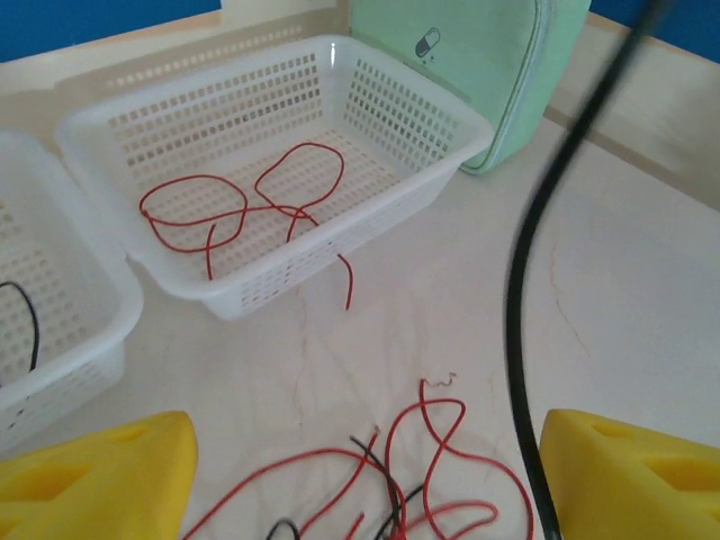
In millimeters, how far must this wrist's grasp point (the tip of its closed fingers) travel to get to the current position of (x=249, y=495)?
264

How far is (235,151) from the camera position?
0.52 m

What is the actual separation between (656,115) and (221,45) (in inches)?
23.15

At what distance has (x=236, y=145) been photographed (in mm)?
523

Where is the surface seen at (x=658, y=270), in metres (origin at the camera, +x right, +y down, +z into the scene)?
(0.327, 0.001, 0.482)

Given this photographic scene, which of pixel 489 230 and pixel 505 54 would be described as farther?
pixel 489 230

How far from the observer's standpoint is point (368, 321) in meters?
0.41

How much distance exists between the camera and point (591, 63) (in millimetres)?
633

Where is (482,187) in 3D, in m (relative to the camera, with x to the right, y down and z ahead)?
(0.149, -0.101, 0.543)

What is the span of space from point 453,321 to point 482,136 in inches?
7.17

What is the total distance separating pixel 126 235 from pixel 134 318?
7.3 centimetres

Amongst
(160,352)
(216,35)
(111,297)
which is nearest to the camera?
(111,297)

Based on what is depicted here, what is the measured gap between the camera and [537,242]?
1.613 feet

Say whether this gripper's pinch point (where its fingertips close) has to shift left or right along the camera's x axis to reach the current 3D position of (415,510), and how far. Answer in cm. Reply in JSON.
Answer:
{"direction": "right", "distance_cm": 3.8}

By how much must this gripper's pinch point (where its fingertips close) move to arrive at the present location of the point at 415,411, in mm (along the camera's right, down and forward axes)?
(43, 81, 267)

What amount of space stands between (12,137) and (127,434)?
416 millimetres

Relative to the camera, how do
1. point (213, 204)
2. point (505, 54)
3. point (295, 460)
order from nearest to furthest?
point (295, 460) → point (505, 54) → point (213, 204)

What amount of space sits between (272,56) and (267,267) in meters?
0.31

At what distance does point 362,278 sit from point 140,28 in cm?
35.6

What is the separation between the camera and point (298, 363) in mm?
378

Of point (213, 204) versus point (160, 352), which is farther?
point (213, 204)

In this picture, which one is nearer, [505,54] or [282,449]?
[282,449]

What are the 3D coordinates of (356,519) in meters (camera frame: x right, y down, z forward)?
(-0.003, 0.175, 0.308)

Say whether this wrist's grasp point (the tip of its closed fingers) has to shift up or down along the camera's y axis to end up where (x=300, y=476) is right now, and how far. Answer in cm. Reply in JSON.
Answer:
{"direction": "down", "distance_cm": 11.7}

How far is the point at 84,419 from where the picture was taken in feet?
1.10

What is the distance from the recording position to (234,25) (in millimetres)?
536

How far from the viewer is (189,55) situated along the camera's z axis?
521 mm
